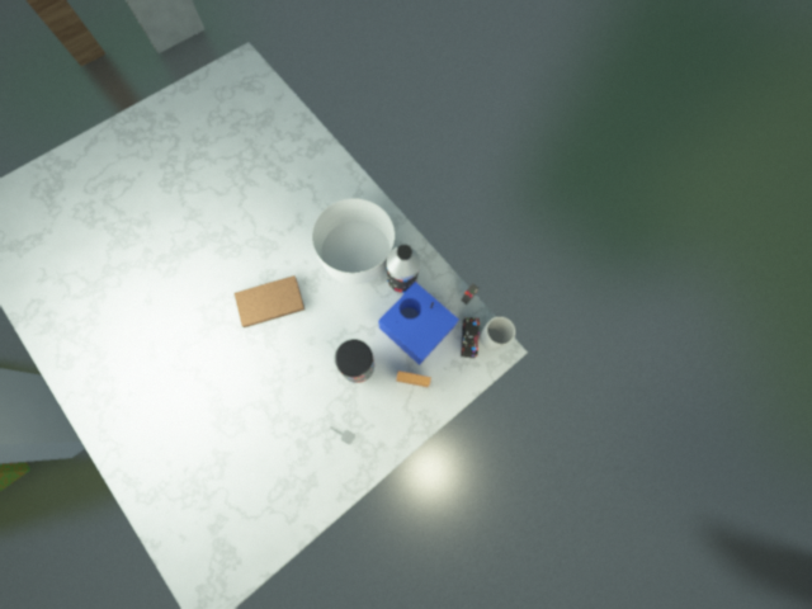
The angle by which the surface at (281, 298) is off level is 0°.
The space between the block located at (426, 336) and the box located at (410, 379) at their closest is 27 millimeters.
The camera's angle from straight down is 17°.
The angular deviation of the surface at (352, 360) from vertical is 90°.
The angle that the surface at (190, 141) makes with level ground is 0°.
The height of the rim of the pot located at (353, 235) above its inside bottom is 85 millimeters.
